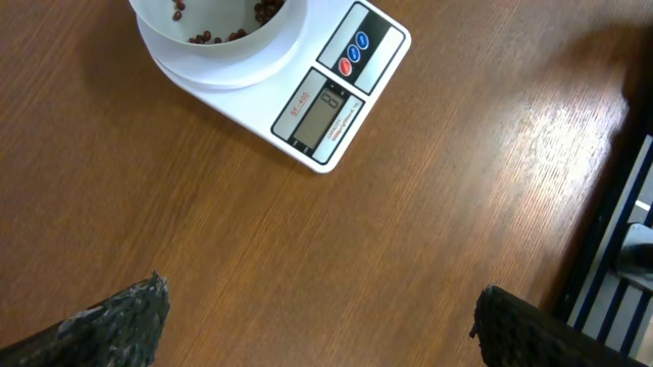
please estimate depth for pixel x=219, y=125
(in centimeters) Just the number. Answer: 29.8
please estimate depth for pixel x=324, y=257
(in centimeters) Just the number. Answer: 28.6
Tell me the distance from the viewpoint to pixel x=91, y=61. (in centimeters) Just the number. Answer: 30.2
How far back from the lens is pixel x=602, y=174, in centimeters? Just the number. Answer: 30.1
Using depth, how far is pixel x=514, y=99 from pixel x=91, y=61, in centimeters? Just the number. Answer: 39.4
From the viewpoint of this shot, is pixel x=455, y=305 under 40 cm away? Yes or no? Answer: yes
